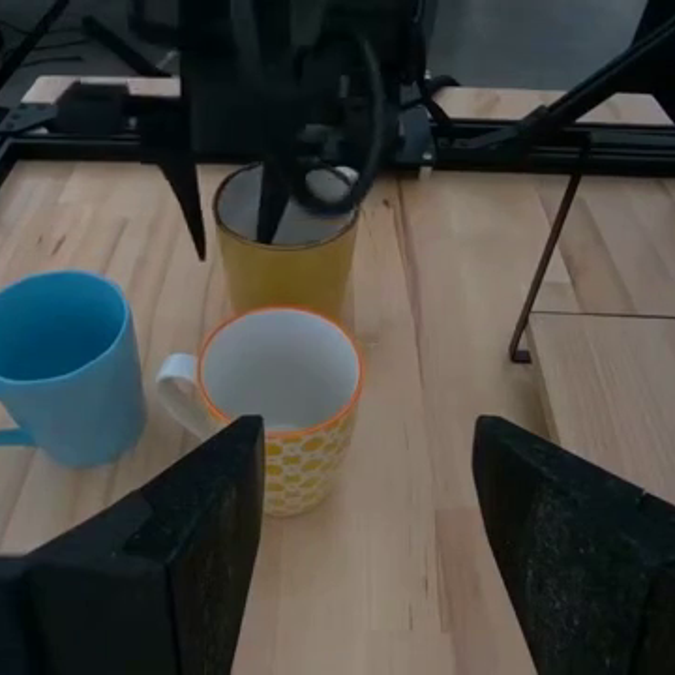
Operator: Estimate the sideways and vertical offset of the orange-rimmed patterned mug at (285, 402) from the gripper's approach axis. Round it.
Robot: It's 0.03 m left and 0.09 m down.
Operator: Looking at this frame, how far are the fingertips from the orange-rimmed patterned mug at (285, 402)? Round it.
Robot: Around 0.24 m, I'd say.
